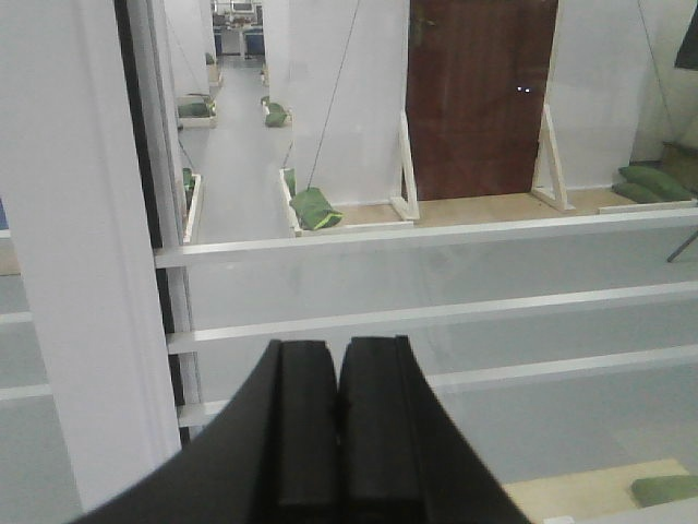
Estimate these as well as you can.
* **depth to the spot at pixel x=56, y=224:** 12.5 in
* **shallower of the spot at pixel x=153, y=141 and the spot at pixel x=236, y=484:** the spot at pixel x=236, y=484
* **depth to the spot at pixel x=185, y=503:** 2.6 in
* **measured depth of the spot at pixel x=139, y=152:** 12.6 in
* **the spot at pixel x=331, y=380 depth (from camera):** 3.9 in
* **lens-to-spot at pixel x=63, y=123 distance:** 11.6 in
